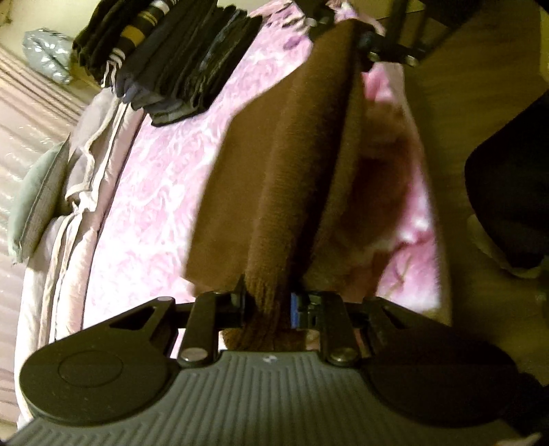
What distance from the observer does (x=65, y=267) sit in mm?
533

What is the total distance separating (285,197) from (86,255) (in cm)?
71.3

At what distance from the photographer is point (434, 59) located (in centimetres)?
82.1

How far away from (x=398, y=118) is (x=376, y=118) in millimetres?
26

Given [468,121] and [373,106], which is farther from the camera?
[468,121]

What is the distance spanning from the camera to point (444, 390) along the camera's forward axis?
40 mm

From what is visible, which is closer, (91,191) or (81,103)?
(91,191)

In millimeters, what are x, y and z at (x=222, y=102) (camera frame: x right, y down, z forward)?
(-102, -250, 480)

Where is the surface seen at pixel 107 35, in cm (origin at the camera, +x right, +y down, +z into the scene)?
(-32.3, -37.1, 32.1)

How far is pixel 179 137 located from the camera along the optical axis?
0.539 meters

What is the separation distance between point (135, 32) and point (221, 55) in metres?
0.218

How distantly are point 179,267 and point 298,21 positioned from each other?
57.1cm

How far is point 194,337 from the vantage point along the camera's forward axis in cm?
6.8

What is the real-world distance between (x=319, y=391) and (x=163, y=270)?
1.250ft

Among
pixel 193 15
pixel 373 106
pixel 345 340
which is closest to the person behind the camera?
pixel 345 340

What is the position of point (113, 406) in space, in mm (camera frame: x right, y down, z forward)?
(-35, 40, 37)

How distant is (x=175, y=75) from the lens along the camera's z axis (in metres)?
0.464

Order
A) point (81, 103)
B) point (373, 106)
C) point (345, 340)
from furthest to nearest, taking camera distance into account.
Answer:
point (81, 103), point (373, 106), point (345, 340)

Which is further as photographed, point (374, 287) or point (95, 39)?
point (95, 39)

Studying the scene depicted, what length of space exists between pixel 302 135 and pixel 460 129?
3.042ft

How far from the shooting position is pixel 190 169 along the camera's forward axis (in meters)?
0.439

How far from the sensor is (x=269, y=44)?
18.81 inches

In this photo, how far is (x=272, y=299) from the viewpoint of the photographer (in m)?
0.113
